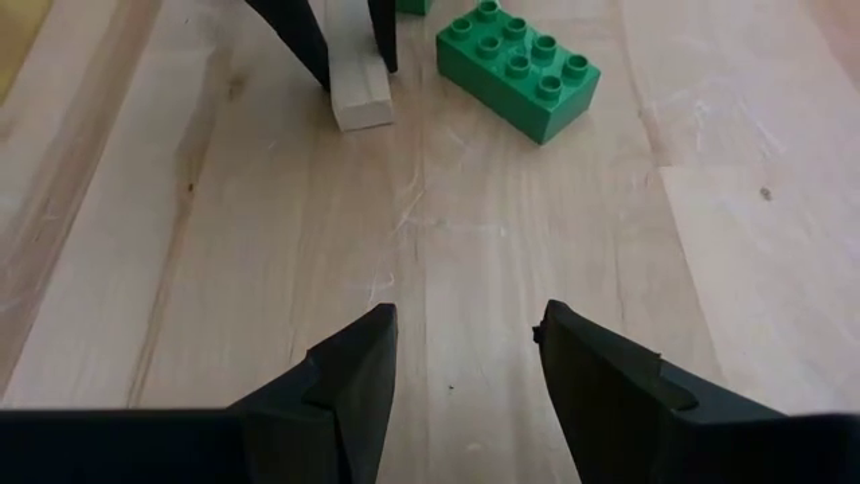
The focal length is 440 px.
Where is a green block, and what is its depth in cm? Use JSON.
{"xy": [532, 79], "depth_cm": 17.1}
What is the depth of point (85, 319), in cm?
15.4
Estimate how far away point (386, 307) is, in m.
0.10
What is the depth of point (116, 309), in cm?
15.5
